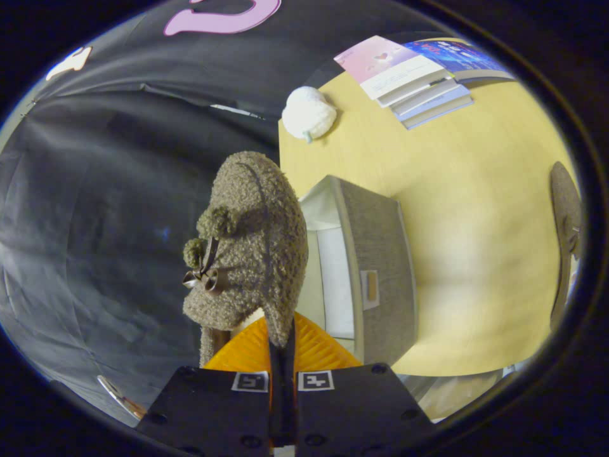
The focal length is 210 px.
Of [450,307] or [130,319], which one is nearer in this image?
[450,307]

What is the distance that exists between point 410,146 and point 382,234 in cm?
21.2

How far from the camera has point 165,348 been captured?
1.329ft

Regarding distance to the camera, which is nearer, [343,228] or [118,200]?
[343,228]

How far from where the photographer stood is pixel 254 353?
84 mm

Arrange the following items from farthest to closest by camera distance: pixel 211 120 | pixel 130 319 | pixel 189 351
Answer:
pixel 211 120 → pixel 189 351 → pixel 130 319

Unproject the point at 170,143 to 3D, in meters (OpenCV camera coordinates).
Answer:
(-0.428, -0.332, 0.528)

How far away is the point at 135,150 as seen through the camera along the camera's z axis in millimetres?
443

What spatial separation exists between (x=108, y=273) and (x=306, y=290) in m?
0.531

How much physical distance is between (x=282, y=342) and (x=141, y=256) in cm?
55.1

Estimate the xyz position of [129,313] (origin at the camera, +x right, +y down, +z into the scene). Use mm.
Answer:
(-476, 265, 371)

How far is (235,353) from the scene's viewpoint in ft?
0.272

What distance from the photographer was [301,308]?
0.363 metres

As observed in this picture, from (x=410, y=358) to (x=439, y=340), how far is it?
0.217 feet

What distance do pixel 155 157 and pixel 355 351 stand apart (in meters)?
0.717

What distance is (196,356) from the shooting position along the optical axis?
456 millimetres

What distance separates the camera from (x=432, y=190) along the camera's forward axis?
0.912ft

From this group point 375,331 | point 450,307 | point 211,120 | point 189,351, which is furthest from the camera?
point 211,120

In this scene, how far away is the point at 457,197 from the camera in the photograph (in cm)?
24.6

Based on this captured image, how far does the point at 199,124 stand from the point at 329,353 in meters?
0.819

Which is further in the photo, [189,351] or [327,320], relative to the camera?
[189,351]

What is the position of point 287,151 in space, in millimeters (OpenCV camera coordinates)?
(-49, -282, 620)

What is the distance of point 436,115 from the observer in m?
0.252
